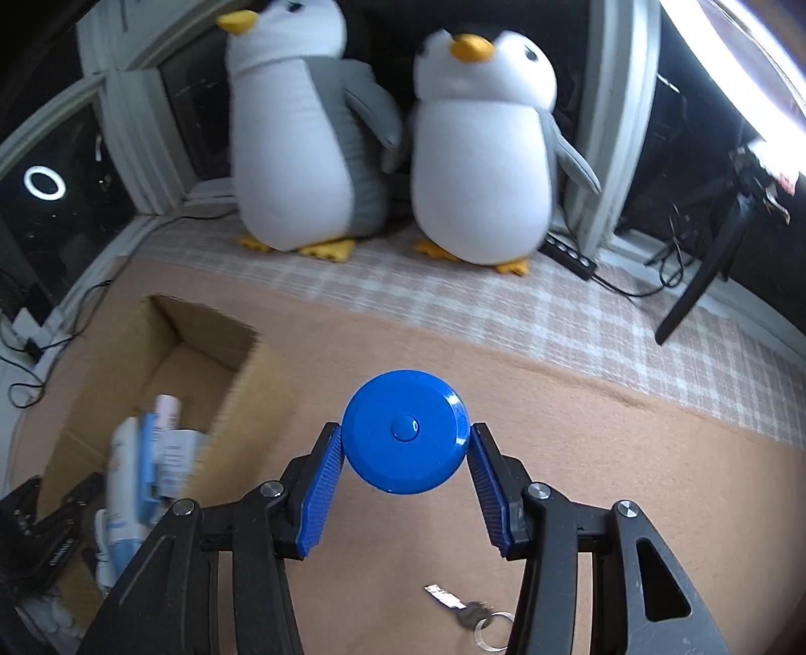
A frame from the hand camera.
Q: Going left to right through the image, is the round blue disc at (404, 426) the first of the round blue disc and the power strip you would count?
A: yes
Q: Does `assert z(the round blue disc) <= z(the power strip)` pass, with z the distance along the camera's optical axis?
A: yes
Q: As the camera sees it, on which side, right or left, is the power strip free to be touched without a sideways swipe also catching the round blue disc?
A: right
Q: Cutting a taut straight cable from the camera to each object, which object, the power strip or the round blue disc, gets the longer cable?
A: the power strip
